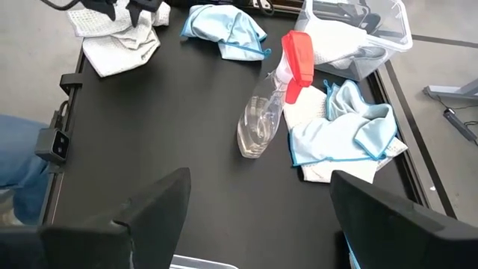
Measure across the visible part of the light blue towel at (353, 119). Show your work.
True size ≈ 19.6 cm
Edge pixels: (300, 124), (393, 117)
Size in pixels = √((393 − 300)² + (124 − 117)²) = 93 px
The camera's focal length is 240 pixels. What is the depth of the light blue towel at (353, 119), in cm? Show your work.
Distance = focal length × true size ÷ size in pixels = 240 × 19.6 ÷ 93 = 50.6 cm
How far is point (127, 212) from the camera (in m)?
0.06
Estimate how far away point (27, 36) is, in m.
1.45
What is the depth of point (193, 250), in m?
0.41
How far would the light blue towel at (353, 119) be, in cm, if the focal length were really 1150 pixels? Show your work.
Distance = focal length × true size ÷ size in pixels = 1150 × 19.6 ÷ 93 = 242.4 cm
